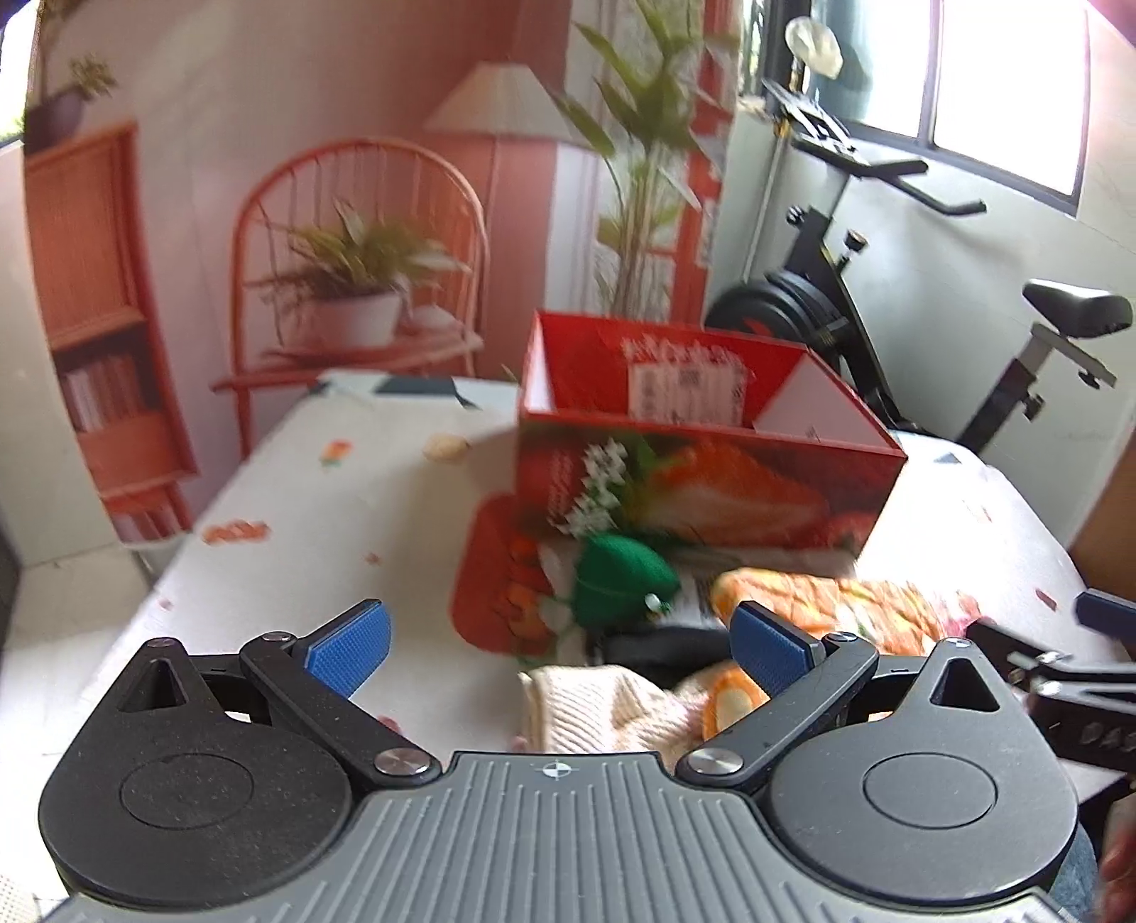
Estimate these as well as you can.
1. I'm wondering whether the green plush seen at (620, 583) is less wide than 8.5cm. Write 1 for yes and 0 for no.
1
